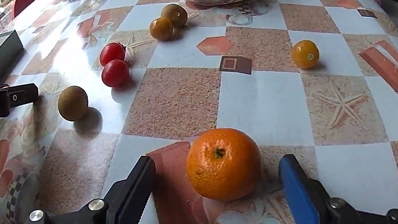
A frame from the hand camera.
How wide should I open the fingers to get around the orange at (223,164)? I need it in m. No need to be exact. 0.04 metres
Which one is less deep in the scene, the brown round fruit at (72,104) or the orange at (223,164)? The orange
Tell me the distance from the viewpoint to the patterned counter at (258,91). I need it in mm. 161 millimetres
